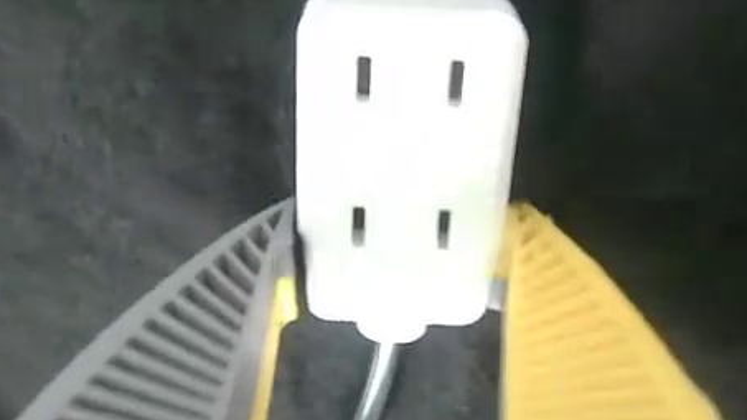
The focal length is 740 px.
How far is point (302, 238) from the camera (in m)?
0.131
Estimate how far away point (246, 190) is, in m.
0.166
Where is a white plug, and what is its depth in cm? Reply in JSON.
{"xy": [409, 70], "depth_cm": 11.6}
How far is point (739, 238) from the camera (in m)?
0.146
